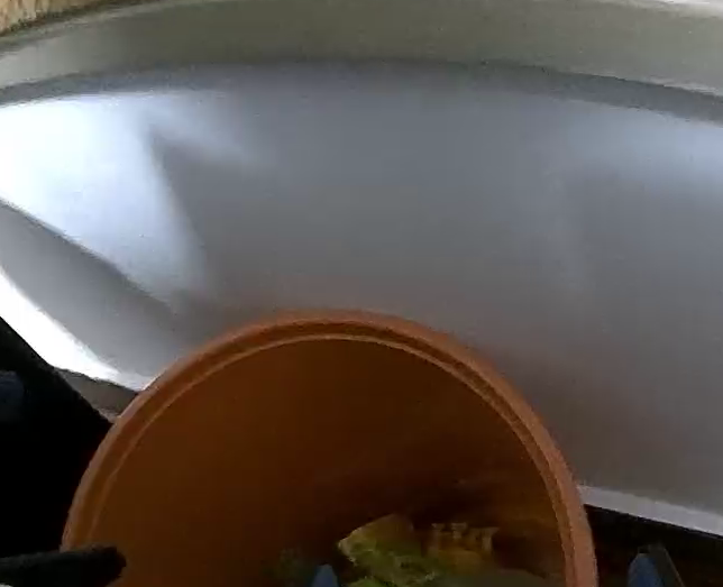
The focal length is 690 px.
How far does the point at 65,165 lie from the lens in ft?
0.976

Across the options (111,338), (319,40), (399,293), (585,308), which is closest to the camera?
(319,40)

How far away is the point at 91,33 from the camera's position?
167mm

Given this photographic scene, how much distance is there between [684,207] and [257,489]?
29.1 centimetres

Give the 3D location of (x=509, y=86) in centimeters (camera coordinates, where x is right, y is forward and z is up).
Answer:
(3.7, 17.4, 5.5)

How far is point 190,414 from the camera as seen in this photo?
0.330m

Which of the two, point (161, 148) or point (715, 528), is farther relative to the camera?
point (715, 528)

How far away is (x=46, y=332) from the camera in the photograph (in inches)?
20.26

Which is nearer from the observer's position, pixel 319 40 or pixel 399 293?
pixel 319 40

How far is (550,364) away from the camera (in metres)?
0.291

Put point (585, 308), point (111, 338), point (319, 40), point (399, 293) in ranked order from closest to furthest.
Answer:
point (319, 40) < point (585, 308) < point (399, 293) < point (111, 338)

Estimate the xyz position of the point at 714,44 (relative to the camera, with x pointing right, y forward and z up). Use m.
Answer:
(0.062, 0.110, 0.049)

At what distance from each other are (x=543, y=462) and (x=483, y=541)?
19.2 centimetres

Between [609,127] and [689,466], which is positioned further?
[689,466]

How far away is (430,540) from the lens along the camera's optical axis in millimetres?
430

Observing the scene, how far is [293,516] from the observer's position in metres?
0.418

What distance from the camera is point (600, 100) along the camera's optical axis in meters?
0.164

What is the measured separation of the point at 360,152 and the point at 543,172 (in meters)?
0.060

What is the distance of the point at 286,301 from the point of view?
334mm

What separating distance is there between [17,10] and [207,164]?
0.110 m

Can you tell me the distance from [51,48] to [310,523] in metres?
0.338

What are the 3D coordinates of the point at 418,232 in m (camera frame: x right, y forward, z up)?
(0.020, 0.248, 0.022)

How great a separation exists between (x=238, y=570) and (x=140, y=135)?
0.267 m
